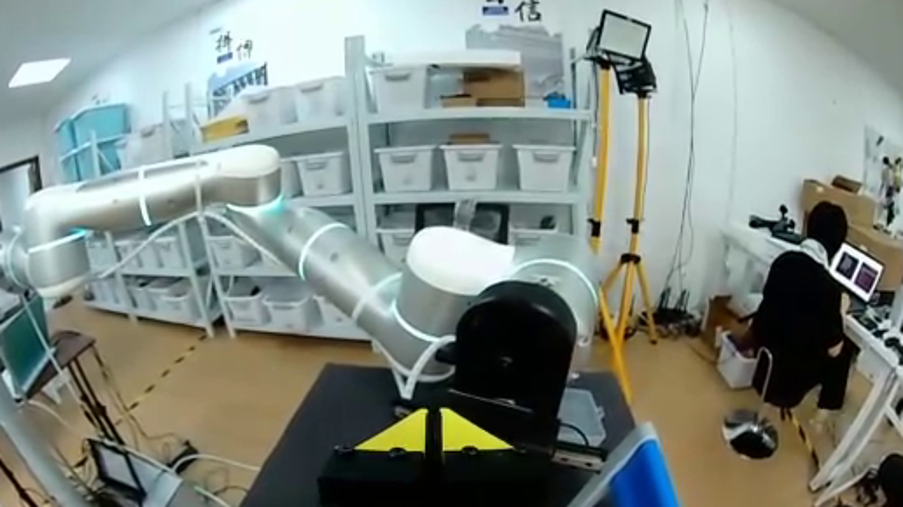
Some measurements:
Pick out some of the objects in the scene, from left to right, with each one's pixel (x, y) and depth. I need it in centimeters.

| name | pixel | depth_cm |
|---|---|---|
| white storage bin | [230, 254] | 209.5 |
| white storage bin | [242, 299] | 218.5 |
| white storage bin | [273, 107] | 174.0 |
| white storage bin | [289, 173] | 187.9 |
| white storage bin | [291, 306] | 212.4 |
| white storage bin | [322, 98] | 172.0 |
| white storage bin | [324, 173] | 183.4 |
| white storage bin | [331, 315] | 220.2 |
| white storage bin | [394, 88] | 161.4 |
| white storage bin | [403, 168] | 177.1 |
| white storage bin | [475, 166] | 172.3 |
| cardboard box | [478, 83] | 177.6 |
| white storage bin | [543, 168] | 167.7 |
| cardboard box | [718, 315] | 192.1 |
| white storage bin | [737, 369] | 151.7 |

